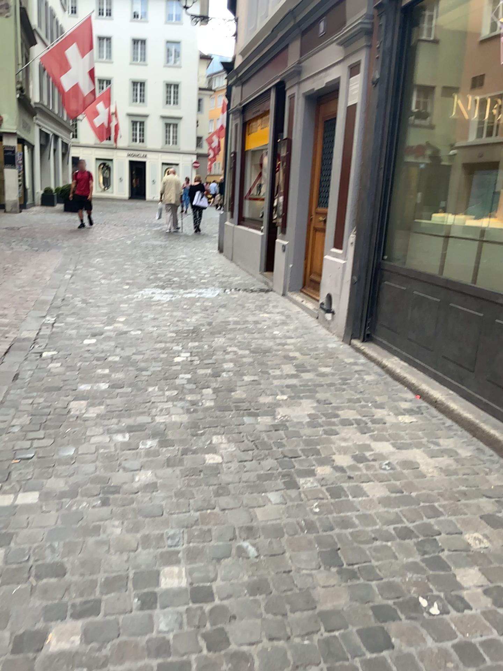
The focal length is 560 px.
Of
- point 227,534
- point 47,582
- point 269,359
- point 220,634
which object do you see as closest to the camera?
point 220,634

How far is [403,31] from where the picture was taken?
441 cm

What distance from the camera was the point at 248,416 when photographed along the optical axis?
11.1 feet

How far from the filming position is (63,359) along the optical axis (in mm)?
4289

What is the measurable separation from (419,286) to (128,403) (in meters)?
2.17

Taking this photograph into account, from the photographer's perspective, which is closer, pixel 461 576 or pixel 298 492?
pixel 461 576

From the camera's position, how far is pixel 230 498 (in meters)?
2.47

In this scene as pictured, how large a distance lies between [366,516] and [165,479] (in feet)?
3.05

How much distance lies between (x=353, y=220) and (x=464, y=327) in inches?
61.0

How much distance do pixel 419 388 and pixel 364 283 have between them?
1178 millimetres

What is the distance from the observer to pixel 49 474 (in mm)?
2629

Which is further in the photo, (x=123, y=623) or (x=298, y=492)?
(x=298, y=492)

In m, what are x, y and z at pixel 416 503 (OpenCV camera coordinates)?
(0.74, 0.78, 2.49)

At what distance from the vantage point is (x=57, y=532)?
220cm

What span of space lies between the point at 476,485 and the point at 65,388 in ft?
8.61

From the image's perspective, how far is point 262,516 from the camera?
234 centimetres

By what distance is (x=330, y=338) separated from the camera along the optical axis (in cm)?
498

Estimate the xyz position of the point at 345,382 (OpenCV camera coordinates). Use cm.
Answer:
(69, 39, 402)

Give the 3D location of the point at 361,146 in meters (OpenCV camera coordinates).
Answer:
(0.89, -1.46, 4.48)

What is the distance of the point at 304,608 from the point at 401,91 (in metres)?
3.99

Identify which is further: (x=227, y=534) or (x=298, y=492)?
(x=298, y=492)

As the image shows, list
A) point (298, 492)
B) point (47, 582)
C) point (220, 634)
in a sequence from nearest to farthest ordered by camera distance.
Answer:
point (220, 634)
point (47, 582)
point (298, 492)

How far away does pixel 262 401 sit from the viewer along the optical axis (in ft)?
11.9
